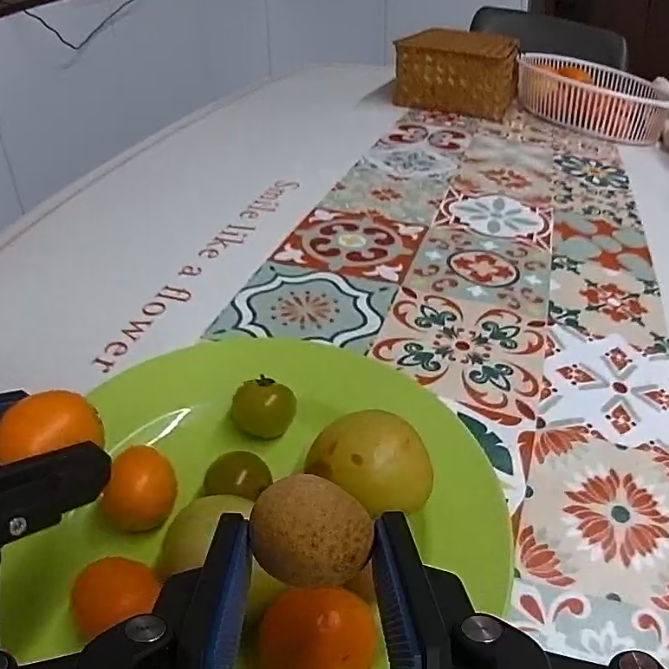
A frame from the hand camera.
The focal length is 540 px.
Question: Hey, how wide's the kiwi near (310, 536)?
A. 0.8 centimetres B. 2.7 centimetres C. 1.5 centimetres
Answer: B. 2.7 centimetres

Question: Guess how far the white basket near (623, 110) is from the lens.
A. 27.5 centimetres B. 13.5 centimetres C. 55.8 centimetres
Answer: C. 55.8 centimetres

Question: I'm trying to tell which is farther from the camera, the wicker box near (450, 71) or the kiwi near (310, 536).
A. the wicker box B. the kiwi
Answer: A. the wicker box

